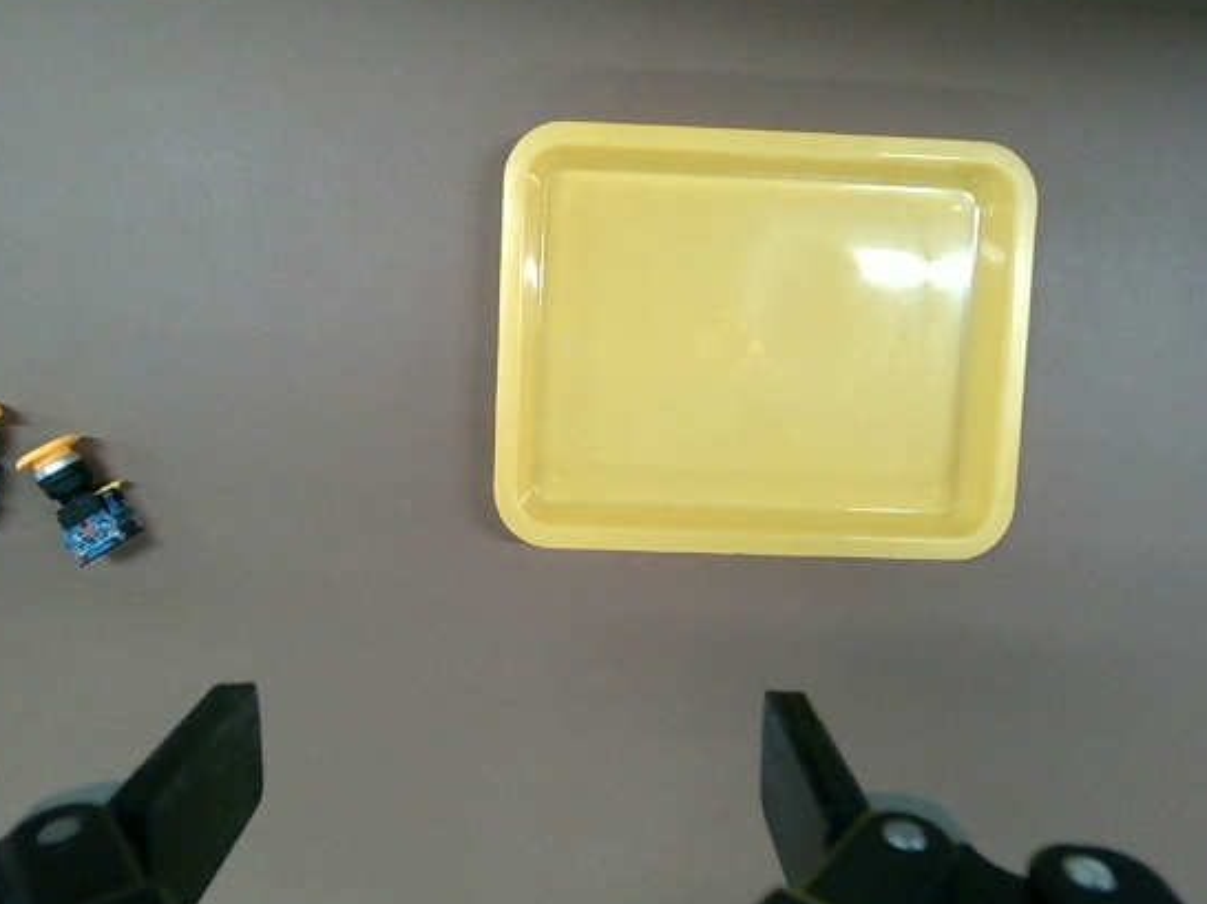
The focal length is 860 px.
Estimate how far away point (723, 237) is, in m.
0.555
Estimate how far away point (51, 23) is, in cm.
54.1
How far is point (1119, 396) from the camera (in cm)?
56.7
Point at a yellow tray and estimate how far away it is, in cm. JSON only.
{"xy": [759, 341], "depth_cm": 56.0}
